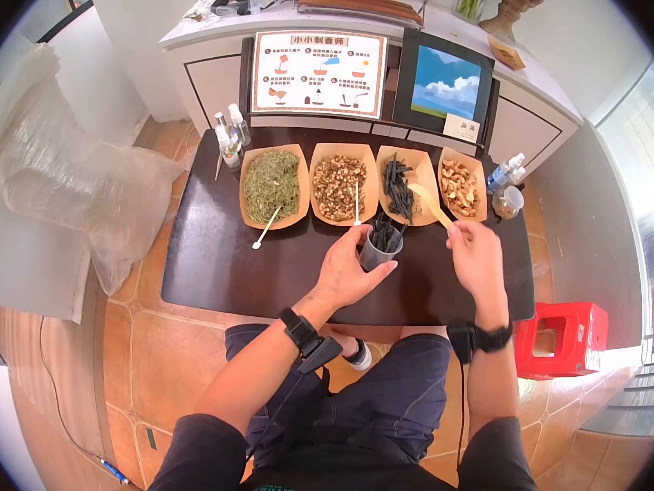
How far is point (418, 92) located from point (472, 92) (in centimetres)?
14.8

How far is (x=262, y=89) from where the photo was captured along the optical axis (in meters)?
0.474

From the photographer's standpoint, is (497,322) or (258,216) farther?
(258,216)

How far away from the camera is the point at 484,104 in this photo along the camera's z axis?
45.8 cm

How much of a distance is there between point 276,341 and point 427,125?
547 millimetres

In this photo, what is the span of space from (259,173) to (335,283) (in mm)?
236

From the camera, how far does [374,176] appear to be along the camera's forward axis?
44.5 centimetres

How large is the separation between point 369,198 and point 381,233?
10.2cm

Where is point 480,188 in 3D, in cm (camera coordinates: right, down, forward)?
(33.2, -12.6, 46.0)

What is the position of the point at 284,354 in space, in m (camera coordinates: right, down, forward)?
(-0.058, 0.149, 0.318)

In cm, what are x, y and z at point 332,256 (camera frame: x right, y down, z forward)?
(0.8, 1.6, 36.5)

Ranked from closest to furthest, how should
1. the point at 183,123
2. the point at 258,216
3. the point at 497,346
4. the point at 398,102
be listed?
the point at 497,346 → the point at 258,216 → the point at 398,102 → the point at 183,123

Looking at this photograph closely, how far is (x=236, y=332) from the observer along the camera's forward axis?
0.471 m

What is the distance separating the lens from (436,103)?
47.2 cm

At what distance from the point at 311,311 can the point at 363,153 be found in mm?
315

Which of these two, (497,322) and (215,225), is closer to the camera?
(497,322)

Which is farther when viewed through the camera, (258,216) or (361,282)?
(258,216)

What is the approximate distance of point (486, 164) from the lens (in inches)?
20.98

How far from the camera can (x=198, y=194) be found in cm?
45.4

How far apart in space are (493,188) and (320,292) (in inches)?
17.28

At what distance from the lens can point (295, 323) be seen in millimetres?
333

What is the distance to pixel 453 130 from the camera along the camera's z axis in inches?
19.96

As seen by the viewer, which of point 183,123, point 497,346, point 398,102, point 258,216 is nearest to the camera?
point 497,346
